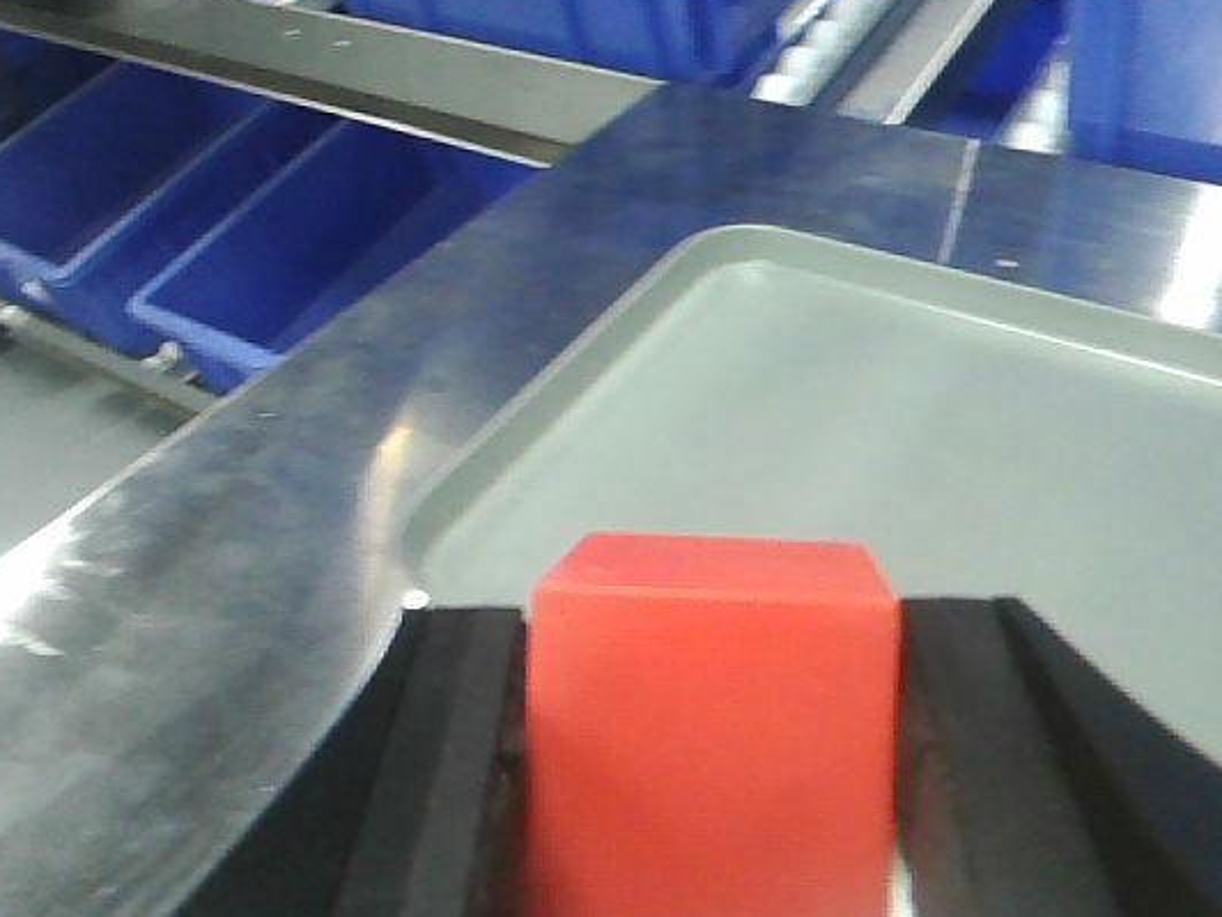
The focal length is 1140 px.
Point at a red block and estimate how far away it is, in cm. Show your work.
Location: (713, 688)
Edge pixels: (523, 740), (897, 755)
Span in the image = sqrt((897 - 523)^2 + (755 - 740)^2) = 374 px
Physical span ≈ 3.3 cm
Depth = focal length * physical span / span in the image = 1140 * 3.3 / 374 = 10.1 cm
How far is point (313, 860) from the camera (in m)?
0.078
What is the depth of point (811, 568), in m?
0.110
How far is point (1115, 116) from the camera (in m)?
0.563
